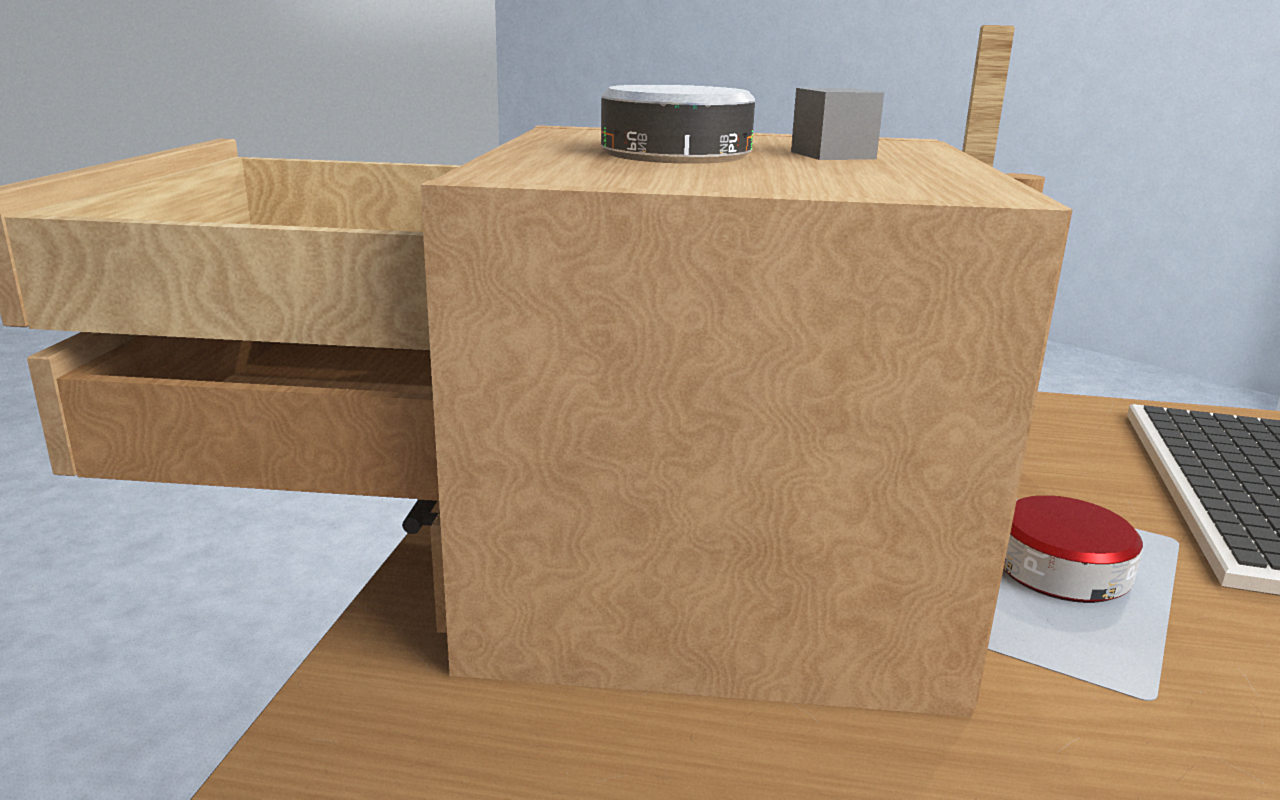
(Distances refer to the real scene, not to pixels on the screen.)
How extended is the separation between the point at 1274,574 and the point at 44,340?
147.68 inches

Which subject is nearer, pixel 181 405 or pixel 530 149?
pixel 181 405

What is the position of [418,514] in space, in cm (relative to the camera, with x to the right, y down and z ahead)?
(-13.2, 6.8, 56.2)

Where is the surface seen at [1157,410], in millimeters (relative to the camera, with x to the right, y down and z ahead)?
(465, 9, 848)

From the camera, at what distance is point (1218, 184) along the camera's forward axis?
3121 mm

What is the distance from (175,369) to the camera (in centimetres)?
57.5

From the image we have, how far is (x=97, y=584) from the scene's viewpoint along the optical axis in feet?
6.348

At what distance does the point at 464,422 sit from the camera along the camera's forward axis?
0.449 m

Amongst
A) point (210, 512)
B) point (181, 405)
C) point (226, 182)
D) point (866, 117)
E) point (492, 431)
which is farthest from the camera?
point (210, 512)

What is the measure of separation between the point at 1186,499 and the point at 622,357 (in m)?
0.496

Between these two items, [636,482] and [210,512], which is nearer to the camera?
[636,482]

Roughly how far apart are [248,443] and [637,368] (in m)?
0.212

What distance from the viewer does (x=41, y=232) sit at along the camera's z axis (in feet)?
1.490

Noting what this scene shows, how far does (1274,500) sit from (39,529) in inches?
91.97

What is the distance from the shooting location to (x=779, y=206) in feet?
1.309

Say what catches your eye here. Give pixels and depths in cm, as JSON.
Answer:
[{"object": "block", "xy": [837, 123], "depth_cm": 52.0}]

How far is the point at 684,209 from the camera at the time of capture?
0.403m

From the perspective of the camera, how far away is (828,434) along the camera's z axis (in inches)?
17.11
